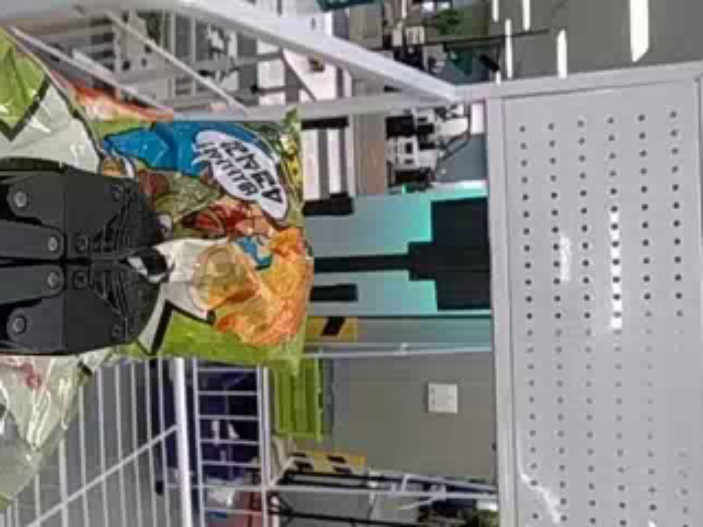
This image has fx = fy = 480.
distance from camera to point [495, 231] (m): 0.467
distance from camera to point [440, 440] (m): 2.105
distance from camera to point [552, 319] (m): 0.459
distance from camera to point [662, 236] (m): 0.439
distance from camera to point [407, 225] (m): 1.959
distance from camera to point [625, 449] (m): 0.450
